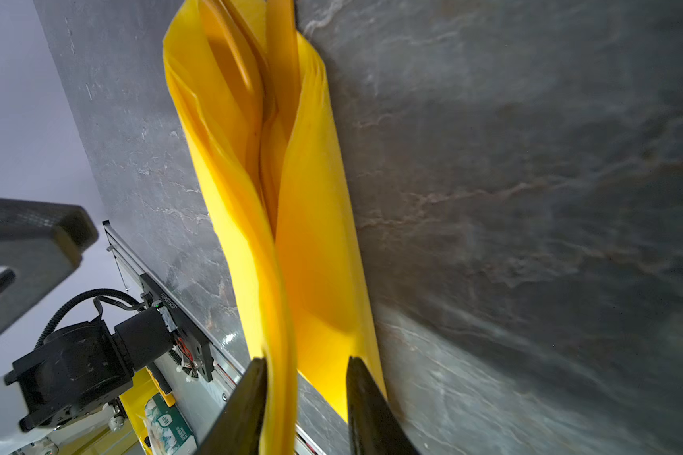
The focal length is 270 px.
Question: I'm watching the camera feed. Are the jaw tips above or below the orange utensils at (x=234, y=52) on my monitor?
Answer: below

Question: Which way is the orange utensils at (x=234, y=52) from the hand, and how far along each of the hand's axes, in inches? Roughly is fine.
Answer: left 1 inch, up 4 inches, forward 2 inches

